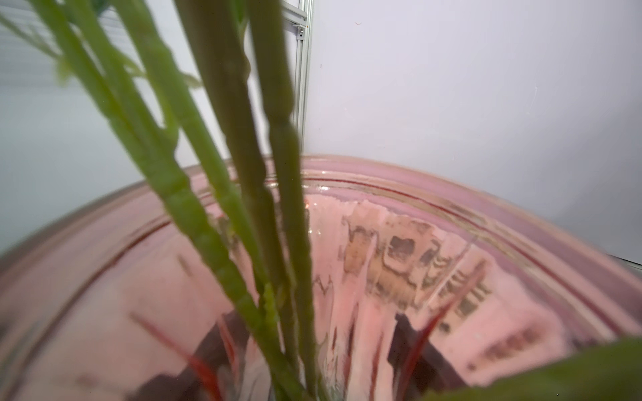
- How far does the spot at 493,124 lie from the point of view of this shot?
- ~52.8 cm
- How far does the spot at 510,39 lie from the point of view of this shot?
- ~47.6 cm
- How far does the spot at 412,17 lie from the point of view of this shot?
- ~56.1 cm
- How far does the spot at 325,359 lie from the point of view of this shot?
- ~6.7 cm
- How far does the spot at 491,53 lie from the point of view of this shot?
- ~49.8 cm
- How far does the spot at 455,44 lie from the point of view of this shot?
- ~52.8 cm
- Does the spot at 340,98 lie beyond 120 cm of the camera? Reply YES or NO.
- NO
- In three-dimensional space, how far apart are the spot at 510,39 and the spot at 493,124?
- ~16.2 cm
